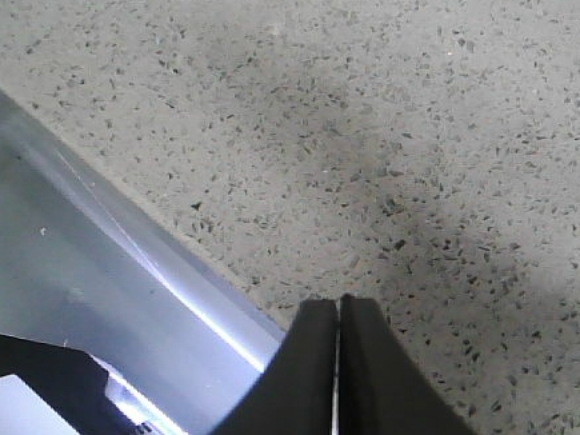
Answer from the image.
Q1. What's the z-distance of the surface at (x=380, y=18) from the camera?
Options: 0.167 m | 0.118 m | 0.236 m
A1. 0.236 m

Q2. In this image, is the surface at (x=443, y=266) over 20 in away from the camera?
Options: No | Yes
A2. No

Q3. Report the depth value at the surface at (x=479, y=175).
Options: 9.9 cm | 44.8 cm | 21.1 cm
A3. 21.1 cm

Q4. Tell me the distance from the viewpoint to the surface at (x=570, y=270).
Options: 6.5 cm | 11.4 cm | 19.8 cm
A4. 19.8 cm

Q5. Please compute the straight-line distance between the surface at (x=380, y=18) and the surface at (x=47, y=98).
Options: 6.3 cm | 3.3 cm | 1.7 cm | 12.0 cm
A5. 12.0 cm

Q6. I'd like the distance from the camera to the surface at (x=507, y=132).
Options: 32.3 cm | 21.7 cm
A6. 21.7 cm

